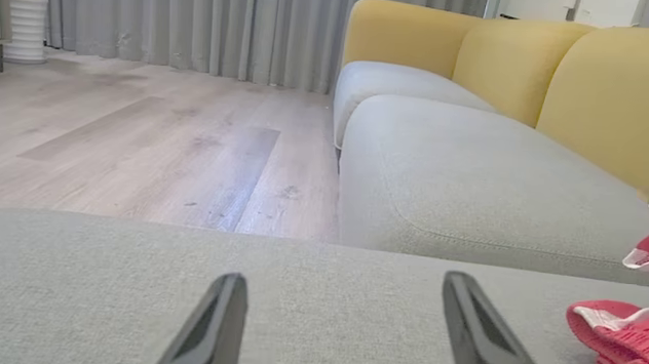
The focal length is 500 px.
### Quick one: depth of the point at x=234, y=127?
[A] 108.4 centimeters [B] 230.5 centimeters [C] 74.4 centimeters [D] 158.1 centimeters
B

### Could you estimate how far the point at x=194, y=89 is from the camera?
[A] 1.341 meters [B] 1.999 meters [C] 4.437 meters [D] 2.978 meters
D

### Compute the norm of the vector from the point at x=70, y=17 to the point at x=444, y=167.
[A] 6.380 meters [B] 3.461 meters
B

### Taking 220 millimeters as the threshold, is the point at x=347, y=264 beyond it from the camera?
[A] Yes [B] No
A

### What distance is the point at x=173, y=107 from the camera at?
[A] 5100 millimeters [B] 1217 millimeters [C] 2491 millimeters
C

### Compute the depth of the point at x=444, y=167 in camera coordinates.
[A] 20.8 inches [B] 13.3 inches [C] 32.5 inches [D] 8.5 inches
C

